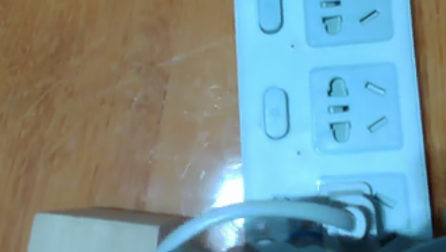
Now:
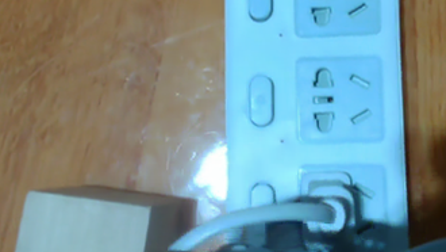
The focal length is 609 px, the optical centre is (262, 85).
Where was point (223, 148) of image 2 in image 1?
[233, 165]
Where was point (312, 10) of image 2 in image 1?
[323, 19]
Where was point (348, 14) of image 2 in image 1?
[359, 21]
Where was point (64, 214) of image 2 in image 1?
[72, 236]
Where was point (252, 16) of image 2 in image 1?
[262, 29]
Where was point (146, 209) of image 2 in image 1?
[155, 228]
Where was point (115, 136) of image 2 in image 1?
[124, 156]
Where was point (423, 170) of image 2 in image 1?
[438, 182]
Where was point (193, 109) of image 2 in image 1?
[202, 126]
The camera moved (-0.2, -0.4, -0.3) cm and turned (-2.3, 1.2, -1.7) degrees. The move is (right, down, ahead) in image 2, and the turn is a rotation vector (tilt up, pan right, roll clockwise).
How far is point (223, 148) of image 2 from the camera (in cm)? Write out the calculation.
In image 1: (233, 165)
Lens distortion: small
With the camera's turn undone = (233, 165) rotated by (2.3, -1.2, 1.7) degrees = (218, 139)
Disparity in y = 139 - 148 = -9 px, too small to triangulate
Estimated depth ≈ 27.2 cm
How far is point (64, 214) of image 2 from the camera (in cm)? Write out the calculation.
In image 1: (72, 236)
Lens distortion: small
With the camera's turn undone = (72, 236) rotated by (2.3, -1.2, 1.7) degrees = (56, 205)
Disparity in y = 205 - 214 = -9 px, too small to triangulate
Estimated depth ≈ 22.6 cm
